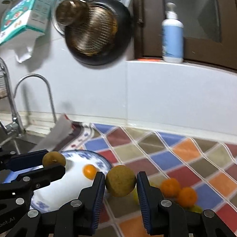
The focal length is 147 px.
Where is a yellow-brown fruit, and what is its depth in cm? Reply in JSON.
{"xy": [121, 184], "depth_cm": 11.1}
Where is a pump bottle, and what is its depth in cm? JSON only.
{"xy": [171, 36], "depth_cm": 31.4}
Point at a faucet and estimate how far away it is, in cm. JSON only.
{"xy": [12, 102], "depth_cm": 50.4}
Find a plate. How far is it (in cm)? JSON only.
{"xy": [73, 177], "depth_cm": 33.0}
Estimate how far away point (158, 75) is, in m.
0.380
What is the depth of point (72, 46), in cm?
37.0
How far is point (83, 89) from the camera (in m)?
0.477
